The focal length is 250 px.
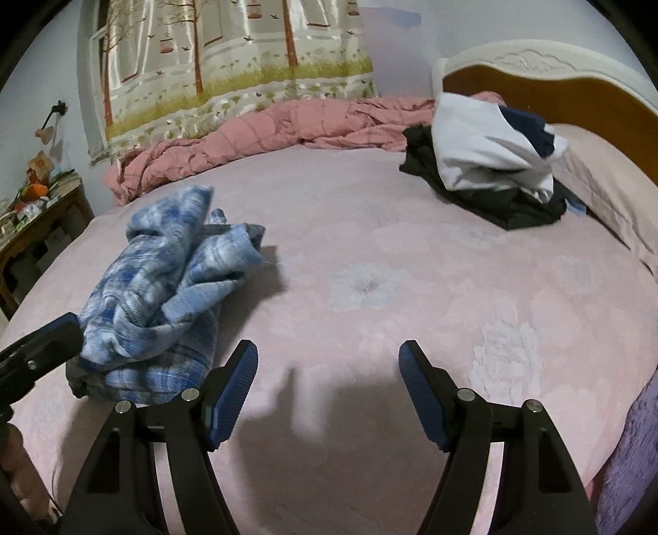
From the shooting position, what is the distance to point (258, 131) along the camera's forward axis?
3.025 ft

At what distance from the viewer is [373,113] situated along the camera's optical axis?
29.56 inches

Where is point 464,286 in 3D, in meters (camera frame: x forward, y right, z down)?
(0.216, 0.129, 0.008)

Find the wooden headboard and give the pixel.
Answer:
(547,95)

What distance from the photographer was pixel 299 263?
0.925 ft

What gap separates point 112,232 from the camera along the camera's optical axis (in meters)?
0.58

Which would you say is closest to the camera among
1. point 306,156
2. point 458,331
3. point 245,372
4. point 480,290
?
point 245,372

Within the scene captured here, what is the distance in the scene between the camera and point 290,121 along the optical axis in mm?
923

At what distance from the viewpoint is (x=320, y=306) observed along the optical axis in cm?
22.2

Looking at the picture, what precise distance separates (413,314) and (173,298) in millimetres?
183

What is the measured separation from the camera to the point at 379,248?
11.27 inches

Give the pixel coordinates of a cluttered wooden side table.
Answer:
(37, 222)

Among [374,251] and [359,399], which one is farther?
[374,251]

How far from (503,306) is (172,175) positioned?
3.887 ft

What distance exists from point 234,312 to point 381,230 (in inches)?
8.08

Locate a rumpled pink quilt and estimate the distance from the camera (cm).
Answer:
[255, 136], 92.3 cm

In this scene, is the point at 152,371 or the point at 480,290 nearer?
the point at 152,371

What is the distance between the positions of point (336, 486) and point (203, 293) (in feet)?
0.49

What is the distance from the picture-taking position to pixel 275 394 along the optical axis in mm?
157

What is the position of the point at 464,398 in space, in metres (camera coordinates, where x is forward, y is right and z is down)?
(0.068, 0.045, 0.040)
